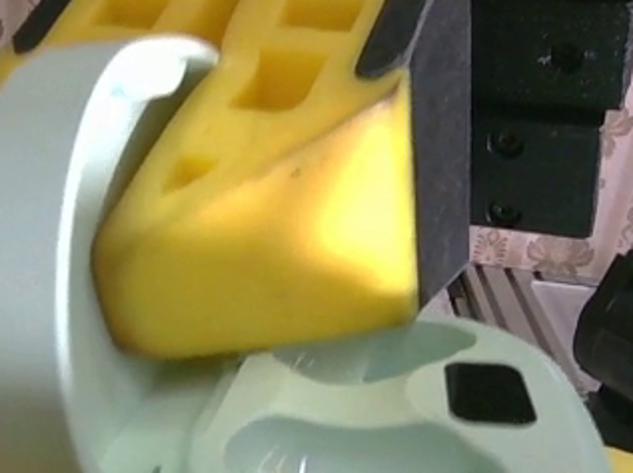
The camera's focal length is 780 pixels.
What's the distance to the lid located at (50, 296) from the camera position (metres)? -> Estimated at 0.063 m.
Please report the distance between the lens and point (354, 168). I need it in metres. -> About 0.080 m from the camera.
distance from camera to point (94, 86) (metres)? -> 0.069 m, roughly.
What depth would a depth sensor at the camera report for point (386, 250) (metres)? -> Maybe 0.087 m.
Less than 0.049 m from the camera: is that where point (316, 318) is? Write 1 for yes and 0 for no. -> 0
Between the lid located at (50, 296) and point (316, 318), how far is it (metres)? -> Somewhere around 0.031 m.
